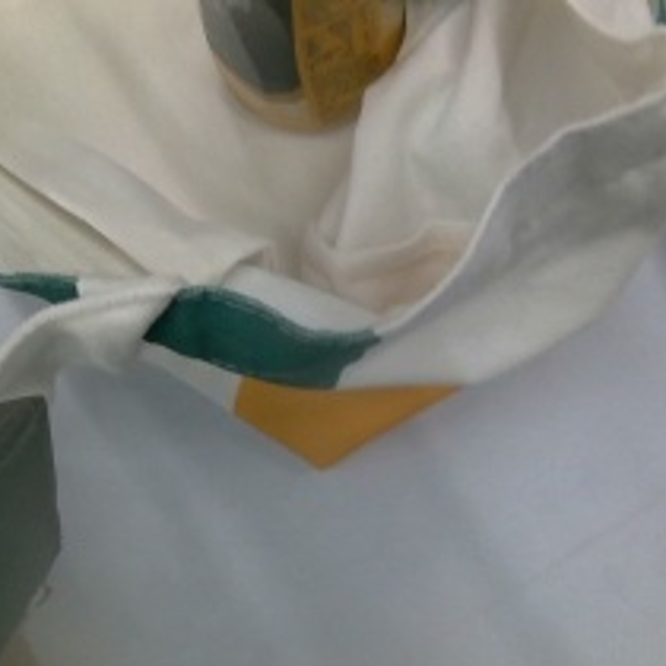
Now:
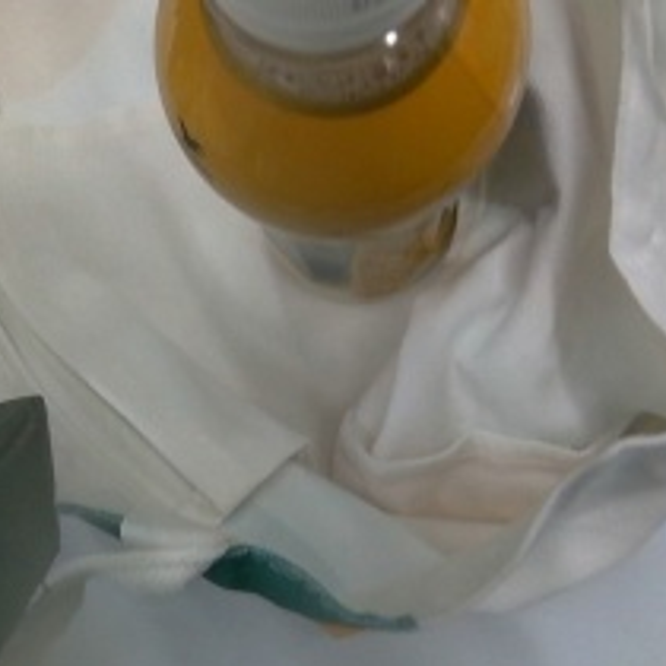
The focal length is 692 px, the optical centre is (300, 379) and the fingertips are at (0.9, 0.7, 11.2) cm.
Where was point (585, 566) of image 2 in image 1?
[552, 328]
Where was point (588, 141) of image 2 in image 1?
out of view
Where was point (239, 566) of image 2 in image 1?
[196, 312]
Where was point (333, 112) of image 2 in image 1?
out of view
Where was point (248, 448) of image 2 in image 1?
[208, 244]
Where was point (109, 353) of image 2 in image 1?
[65, 175]
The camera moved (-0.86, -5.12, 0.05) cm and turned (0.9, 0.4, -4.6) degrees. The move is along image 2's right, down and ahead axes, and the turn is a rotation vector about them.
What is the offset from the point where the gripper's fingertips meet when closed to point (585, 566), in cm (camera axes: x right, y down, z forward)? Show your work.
In image 1: (552, 328)
Lens distortion: small
With the camera's turn undone = (552, 328) rotated by (-0.9, -0.4, 4.6) degrees = (549, 359)
Shift in y = 359 - 566 = -207 px
Pixels from centre = 359 - 379 = -20 px
Depth = (focal length · move down - pixels from centre · move ahead) / shift = (692 · (-5.12) - (-20) · 0.05) / (-207) = (-3543.04 - (-1)) / (-207) = -3542.04 / (-207) = 17.1 cm
Right of the camera = (x - centre x) · depth / focal length = (585 - 300) · 17.1 / 692 = 7.0 cm
Down from the camera = (y - centre y) · depth / focal length = (566 - 379) · 17.1 / 692 = 4.6 cm
Offset = (right, down, depth) - fingertips = (7.0, 4.6, 17.1) - (0.9, 0.7, 11.2) = (6.1, 3.9, 5.9) cm
If I closed now, would that point be between the fingertips? no
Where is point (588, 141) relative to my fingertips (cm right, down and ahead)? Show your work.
In image 1: out of view, so can't triangulate
Depth by eye ≈ 15.3 cm
Right of the camera = (x - centre x) · depth / focal length = (588 - 300) · 15.3 / 692 = 6.4 cm
Down from the camera = (y - centre y) · depth / focal length = (141 - 379) · 15.3 / 692 = -5.3 cm
Offset = (right, down, depth) - fingertips = (6.4, -5.3, 15.3) - (0.9, 0.7, 11.2) = (5.5, -6.0, 4.1) cm
If I closed now, would that point be between the fingertips? no
